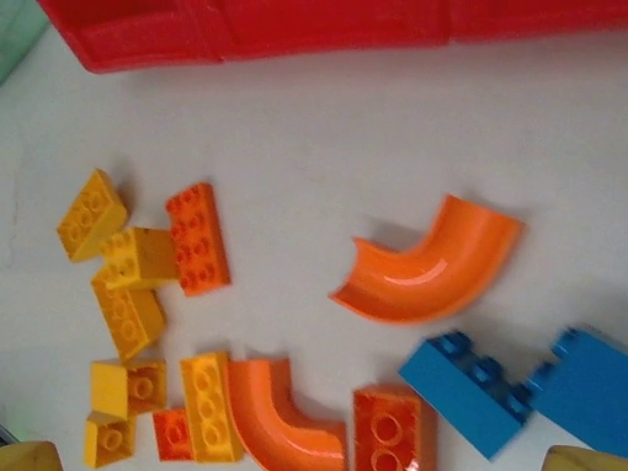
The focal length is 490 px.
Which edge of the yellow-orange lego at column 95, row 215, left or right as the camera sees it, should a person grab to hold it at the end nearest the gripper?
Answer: Right
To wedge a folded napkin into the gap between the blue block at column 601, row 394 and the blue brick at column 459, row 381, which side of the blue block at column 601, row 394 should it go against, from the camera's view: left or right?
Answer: Left
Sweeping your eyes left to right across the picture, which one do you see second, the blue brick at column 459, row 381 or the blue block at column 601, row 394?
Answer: The blue block
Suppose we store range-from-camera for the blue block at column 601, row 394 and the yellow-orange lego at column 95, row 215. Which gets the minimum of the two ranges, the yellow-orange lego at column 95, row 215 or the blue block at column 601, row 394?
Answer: The blue block
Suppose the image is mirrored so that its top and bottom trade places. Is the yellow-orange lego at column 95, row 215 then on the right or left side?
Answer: Left
